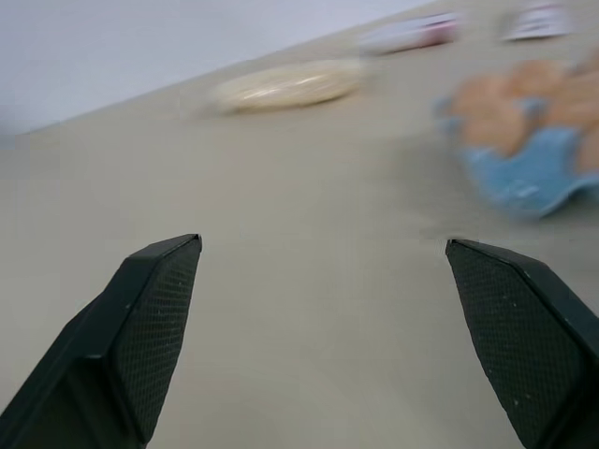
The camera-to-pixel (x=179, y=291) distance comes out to 8.5 cm.
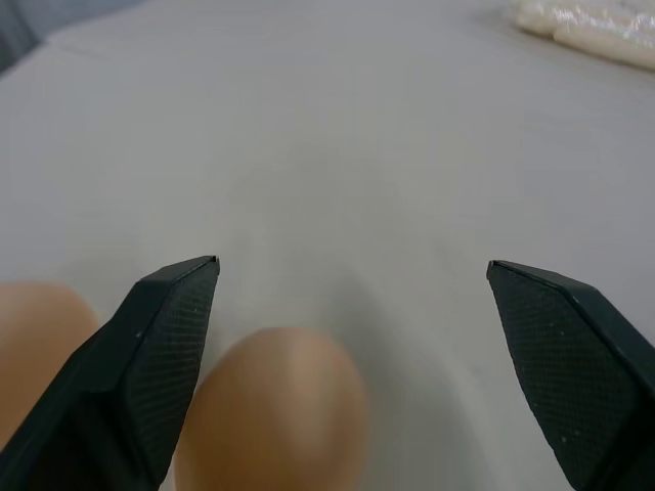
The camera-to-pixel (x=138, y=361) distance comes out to 6.1 cm.
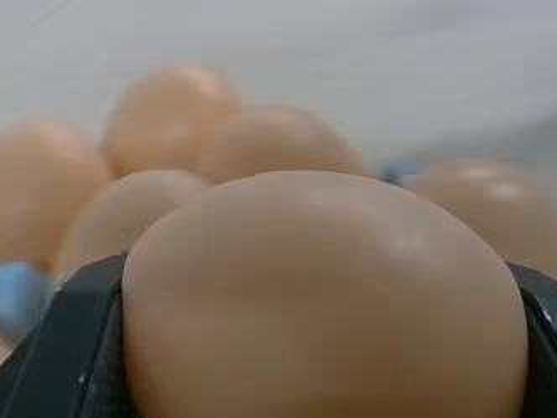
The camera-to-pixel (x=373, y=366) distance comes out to 6.9 cm.
